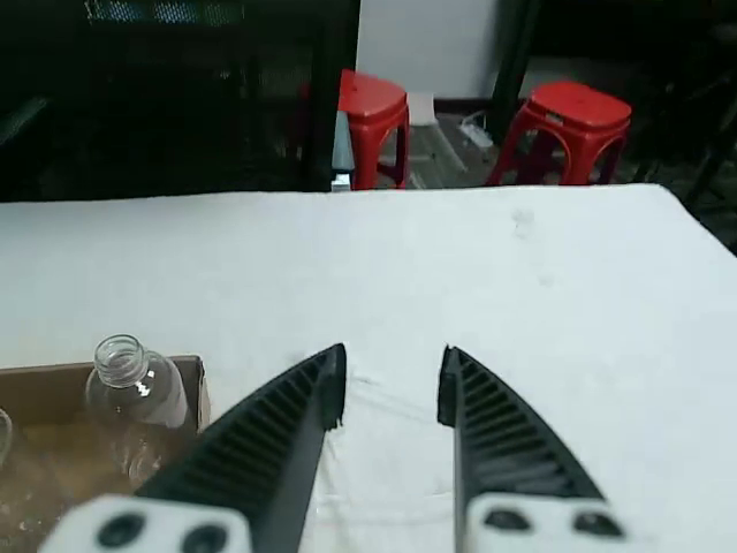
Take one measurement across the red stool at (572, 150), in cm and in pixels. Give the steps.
Real size ~ 36.1 cm
Edges: (512, 125), (614, 168)
Size in the image = sqrt((614 - 512)**2 + (168 - 125)**2) = 111 px
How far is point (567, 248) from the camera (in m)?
0.484
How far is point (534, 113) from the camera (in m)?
1.550
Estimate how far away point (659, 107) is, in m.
1.935
